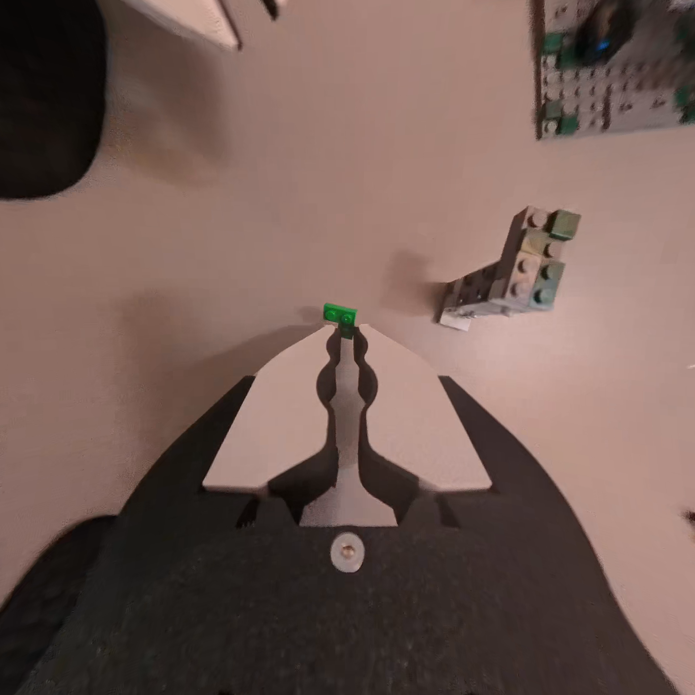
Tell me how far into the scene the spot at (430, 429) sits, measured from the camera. 7.6cm
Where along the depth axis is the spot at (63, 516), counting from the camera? 18.1cm
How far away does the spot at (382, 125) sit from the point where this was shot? 15.9cm
